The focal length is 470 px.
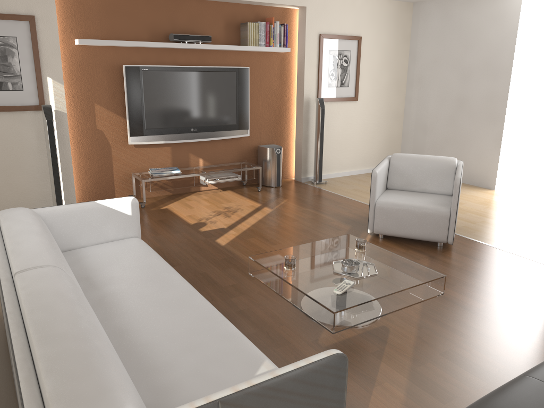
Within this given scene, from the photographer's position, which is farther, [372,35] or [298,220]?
[372,35]

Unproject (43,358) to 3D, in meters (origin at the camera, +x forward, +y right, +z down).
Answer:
(1.37, -0.66, 0.45)

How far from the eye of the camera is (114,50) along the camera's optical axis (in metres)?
5.17

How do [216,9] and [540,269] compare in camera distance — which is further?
[216,9]

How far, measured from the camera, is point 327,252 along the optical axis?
327 centimetres

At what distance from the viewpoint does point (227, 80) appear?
588 cm

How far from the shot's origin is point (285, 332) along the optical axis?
2830 millimetres

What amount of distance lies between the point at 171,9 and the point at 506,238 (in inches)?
171

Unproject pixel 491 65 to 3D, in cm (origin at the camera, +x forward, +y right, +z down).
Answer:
(612, 285, -181)

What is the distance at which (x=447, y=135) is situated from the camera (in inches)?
269

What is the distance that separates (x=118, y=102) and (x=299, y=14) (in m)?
2.64

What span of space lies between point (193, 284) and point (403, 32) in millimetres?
5425

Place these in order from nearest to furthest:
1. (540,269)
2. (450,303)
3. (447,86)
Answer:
(450,303) → (540,269) → (447,86)

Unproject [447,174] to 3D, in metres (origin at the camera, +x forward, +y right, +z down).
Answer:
(4.57, 1.70, -0.29)

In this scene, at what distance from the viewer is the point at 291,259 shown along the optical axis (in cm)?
295

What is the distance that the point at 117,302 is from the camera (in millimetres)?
2384

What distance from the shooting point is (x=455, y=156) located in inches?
267

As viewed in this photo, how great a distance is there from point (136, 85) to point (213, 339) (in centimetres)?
398

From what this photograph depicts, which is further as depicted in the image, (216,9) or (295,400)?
(216,9)

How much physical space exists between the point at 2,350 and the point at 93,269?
64 cm

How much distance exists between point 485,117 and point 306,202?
9.08 feet

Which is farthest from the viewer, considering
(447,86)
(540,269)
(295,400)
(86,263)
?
(447,86)

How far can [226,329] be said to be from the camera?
6.98 feet
